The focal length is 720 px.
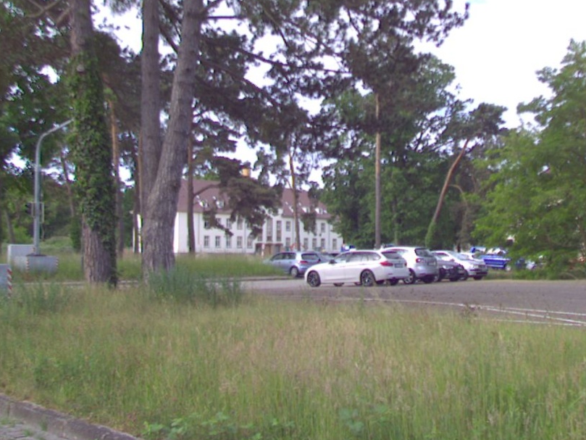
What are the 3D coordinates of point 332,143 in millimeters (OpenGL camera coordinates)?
(1164, 2159, -20934)

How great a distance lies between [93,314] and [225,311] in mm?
2555

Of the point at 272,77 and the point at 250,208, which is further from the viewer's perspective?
the point at 250,208

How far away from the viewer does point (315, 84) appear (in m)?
21.5

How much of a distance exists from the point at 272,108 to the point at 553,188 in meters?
14.8

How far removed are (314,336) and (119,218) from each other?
9455mm

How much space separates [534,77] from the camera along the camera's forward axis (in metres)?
32.3

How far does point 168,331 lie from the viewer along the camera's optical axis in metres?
10.2

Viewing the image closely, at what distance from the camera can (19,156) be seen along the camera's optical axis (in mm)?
47951

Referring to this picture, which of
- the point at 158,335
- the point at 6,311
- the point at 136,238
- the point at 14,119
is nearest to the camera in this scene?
the point at 158,335

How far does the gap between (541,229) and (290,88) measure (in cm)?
1702

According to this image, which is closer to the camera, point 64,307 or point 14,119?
point 64,307

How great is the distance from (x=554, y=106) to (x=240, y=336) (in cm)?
2684

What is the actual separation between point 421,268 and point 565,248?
27.5 feet

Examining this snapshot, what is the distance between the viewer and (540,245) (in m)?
32.7

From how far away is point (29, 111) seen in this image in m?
44.0

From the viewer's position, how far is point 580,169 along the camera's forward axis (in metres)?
34.2

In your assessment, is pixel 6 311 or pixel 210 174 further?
pixel 210 174

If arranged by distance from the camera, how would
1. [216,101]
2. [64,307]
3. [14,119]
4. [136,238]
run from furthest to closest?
[14,119], [216,101], [136,238], [64,307]

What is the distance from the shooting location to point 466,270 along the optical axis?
111 feet

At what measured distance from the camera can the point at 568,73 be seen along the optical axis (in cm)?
3204

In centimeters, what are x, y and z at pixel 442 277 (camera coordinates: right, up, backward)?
(660, -249, -3150)

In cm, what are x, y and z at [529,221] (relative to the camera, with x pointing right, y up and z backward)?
(1067, -8, -3190)
